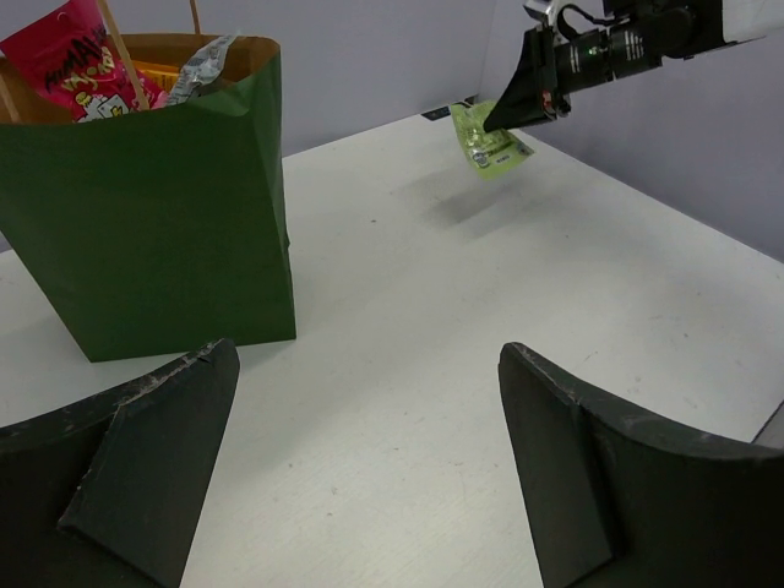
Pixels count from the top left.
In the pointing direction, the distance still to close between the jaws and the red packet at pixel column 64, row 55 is 25 centimeters.
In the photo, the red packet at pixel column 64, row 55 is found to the left of the gripper.
